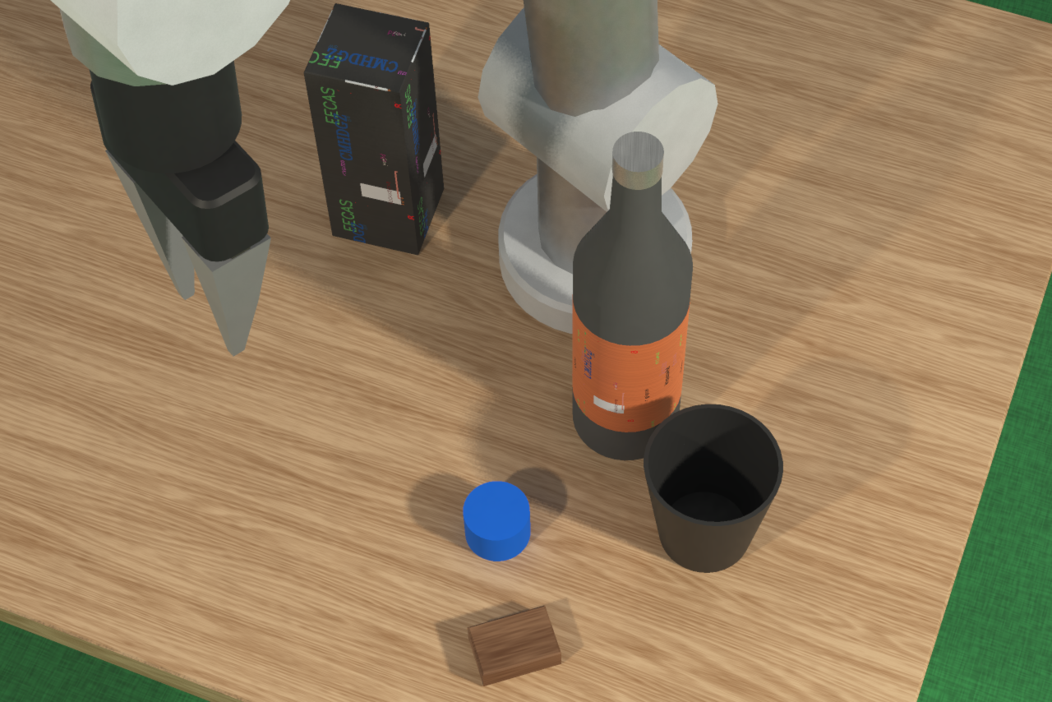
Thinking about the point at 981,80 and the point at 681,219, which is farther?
the point at 981,80

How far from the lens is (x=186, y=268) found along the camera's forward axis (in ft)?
3.65

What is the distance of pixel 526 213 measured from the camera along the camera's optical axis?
56.72 inches

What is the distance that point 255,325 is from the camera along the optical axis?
1434mm

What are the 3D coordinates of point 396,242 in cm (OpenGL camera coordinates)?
(-9.7, 8.2, -145.7)

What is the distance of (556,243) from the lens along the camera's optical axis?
1.39 metres

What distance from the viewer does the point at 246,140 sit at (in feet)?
5.01

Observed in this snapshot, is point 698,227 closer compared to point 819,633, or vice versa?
point 819,633

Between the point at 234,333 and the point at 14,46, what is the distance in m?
0.61

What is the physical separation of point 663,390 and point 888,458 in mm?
181

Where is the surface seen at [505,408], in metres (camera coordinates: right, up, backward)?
(-0.014, -0.041, -1.392)

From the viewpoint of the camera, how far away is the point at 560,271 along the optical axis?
1412 millimetres

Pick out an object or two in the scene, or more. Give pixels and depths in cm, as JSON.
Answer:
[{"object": "cup", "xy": [711, 483], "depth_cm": 134.0}, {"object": "bottle", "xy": [629, 309], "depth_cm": 120.8}]

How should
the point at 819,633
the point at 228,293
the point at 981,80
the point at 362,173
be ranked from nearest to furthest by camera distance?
the point at 228,293 < the point at 819,633 < the point at 362,173 < the point at 981,80

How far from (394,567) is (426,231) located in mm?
279

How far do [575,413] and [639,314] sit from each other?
6.69 inches

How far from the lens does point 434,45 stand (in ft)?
5.17

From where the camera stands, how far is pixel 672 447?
129.7cm
